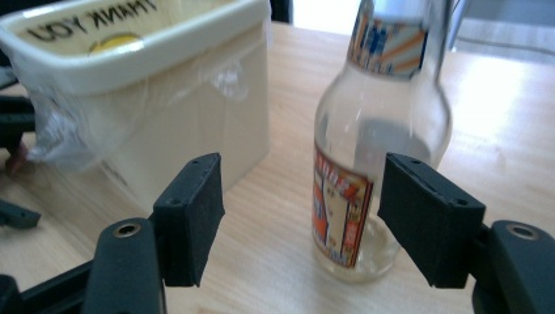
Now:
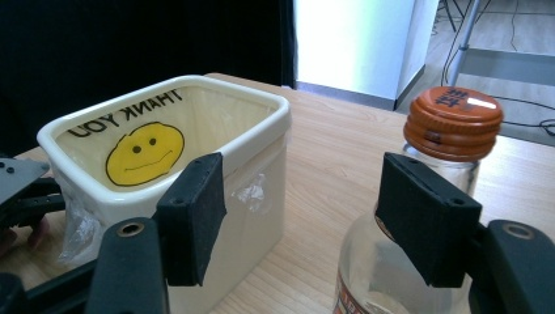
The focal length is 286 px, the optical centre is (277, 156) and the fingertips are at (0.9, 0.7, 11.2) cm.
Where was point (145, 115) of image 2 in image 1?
[117, 26]
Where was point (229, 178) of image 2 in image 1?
[200, 60]
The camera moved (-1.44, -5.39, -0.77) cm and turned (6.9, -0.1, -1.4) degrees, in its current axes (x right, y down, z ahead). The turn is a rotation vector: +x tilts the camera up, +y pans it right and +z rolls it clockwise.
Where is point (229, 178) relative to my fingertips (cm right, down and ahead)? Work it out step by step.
In image 1: (200, 60)
Lens distortion: small
Without the rotation = (200, 60) rotated by (-6.9, 0.1, 1.4) degrees = (205, 95)
Disparity in y = 95 - 178 = -83 px
Pixels from centre = 95 - 156 = -61 px
Depth = (focal length * move down - pixels from centre * move ahead) / disparity = (286 * (-5.39) - (-61) * (-0.77)) / (-83) = (-1541.54 - 46.97) / (-83) = -1588.51 / (-83) = 19.1 cm
Right of the camera = (x - centre x) * depth / focal length = (229 - 277) * 19.1 / 286 = -3.2 cm
Down from the camera = (y - centre y) * depth / focal length = (178 - 156) * 19.1 / 286 = 1.5 cm
Offset = (right, down, depth) - fingertips = (-3.2, 1.5, 19.1) - (0.9, 0.7, 11.2) = (-4.1, 0.8, 7.9) cm
Between the fingers? no
